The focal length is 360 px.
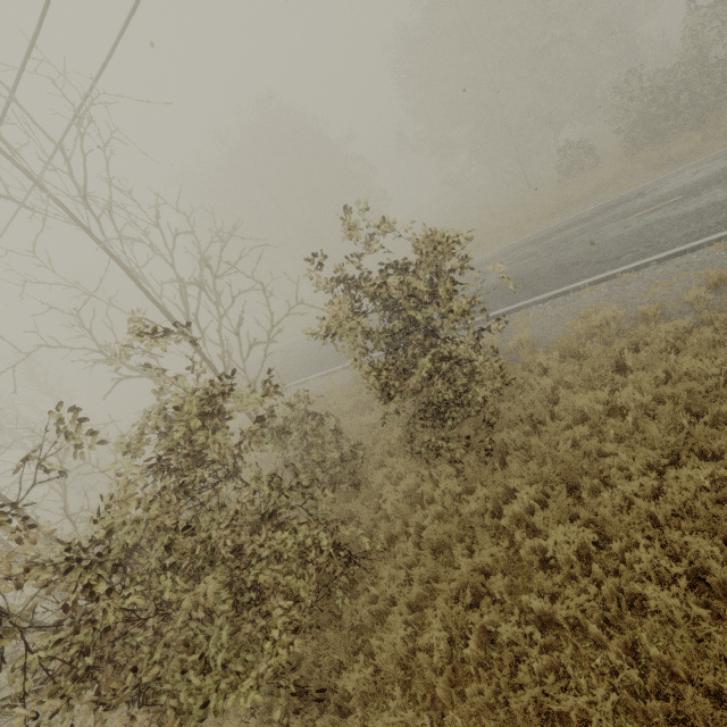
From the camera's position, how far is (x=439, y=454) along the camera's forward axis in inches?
301

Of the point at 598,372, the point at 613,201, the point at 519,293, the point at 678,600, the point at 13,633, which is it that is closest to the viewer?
the point at 13,633

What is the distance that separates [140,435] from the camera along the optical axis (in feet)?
16.5

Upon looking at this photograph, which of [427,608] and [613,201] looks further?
[613,201]

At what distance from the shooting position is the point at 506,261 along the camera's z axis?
1592 centimetres

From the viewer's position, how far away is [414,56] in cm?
3250

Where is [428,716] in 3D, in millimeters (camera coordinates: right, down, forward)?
(847, 4575, 4715)

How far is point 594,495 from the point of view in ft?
18.3

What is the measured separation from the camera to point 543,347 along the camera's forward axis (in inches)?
388

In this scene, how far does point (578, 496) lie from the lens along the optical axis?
6.16 m

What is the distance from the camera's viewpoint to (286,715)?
5496 mm

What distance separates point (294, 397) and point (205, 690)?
18.8ft

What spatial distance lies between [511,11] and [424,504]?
102 feet

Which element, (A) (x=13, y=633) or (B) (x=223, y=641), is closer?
(A) (x=13, y=633)

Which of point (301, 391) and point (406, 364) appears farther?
point (301, 391)

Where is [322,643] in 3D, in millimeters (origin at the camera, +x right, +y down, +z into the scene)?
(-734, 4959, 6438)

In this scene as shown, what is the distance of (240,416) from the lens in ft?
63.1

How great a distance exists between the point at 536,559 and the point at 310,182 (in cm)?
3442

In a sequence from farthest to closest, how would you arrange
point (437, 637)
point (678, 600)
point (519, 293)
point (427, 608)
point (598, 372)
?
point (519, 293) > point (598, 372) > point (427, 608) > point (437, 637) > point (678, 600)

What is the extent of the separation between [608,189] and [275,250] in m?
30.5

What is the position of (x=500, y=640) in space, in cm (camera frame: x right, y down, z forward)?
(187, 377, 495)
